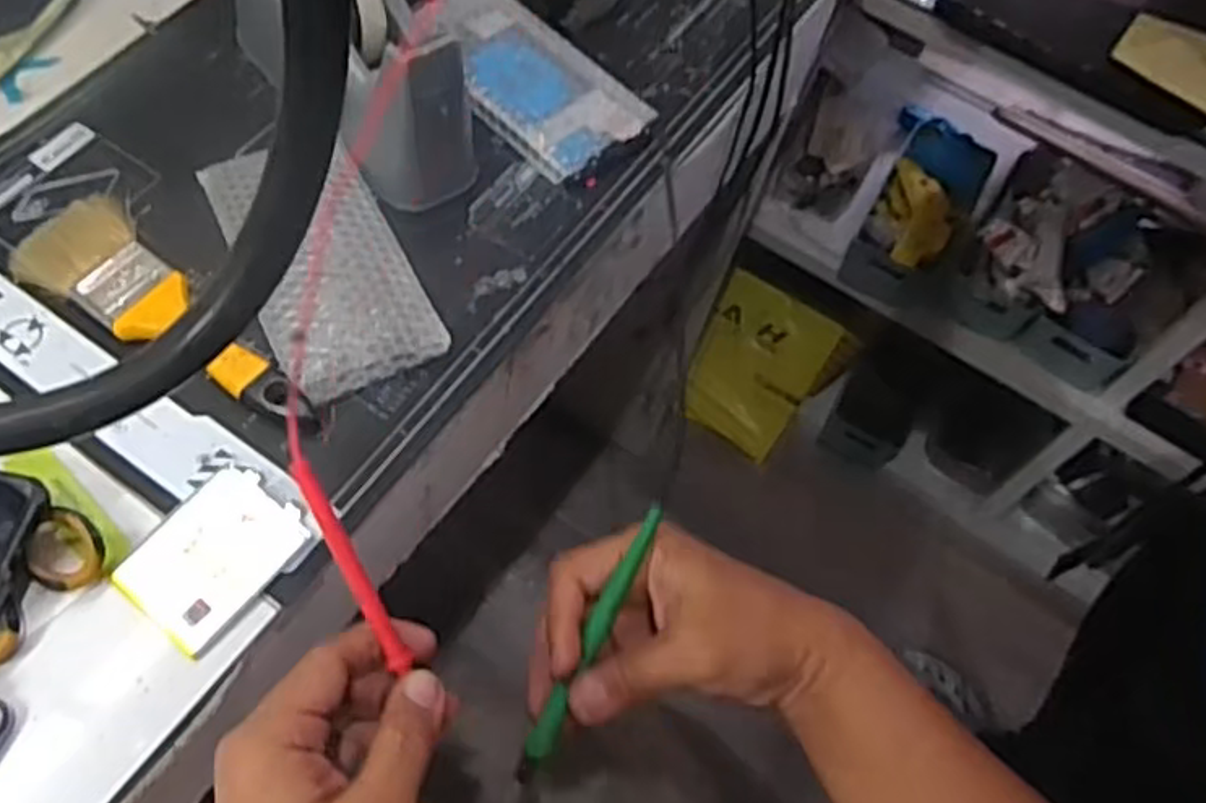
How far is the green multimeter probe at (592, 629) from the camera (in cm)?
45.1
